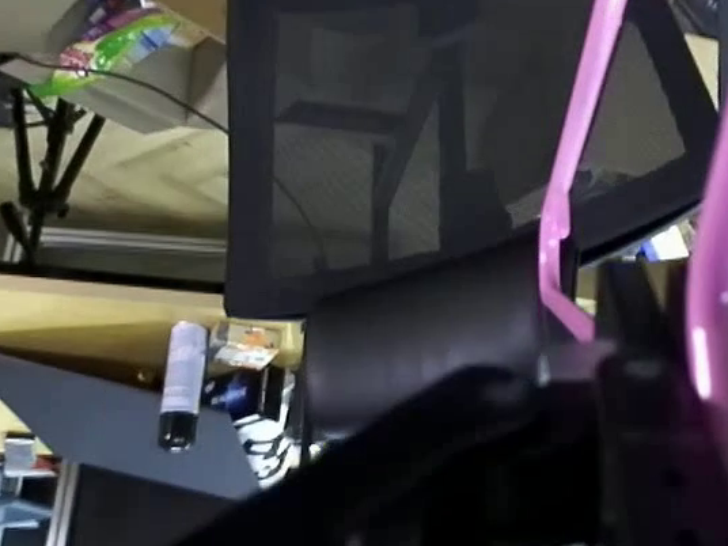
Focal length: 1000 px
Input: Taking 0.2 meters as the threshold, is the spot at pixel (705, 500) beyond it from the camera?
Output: no
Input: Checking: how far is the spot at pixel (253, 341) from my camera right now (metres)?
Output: 1.53 meters
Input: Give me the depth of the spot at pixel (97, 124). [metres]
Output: 2.16 meters
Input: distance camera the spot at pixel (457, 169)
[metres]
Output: 0.93 meters
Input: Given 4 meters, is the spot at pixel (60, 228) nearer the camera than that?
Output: yes
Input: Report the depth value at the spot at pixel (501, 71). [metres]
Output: 0.93 meters
